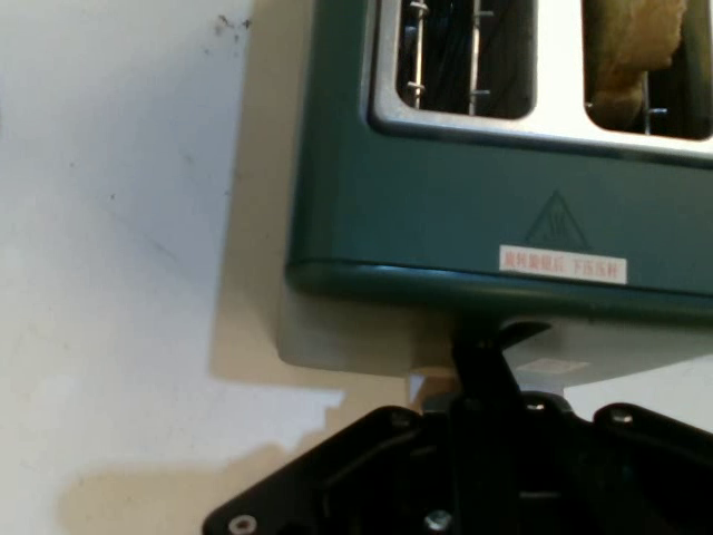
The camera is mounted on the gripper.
The spot at (28,31) appears at a camera distance of 0.340 m.
Measured from the camera, the spot at (237,492) is 0.290 m away.
The distance of the spot at (387,272) from the spot at (237,492) is about 0.174 m.
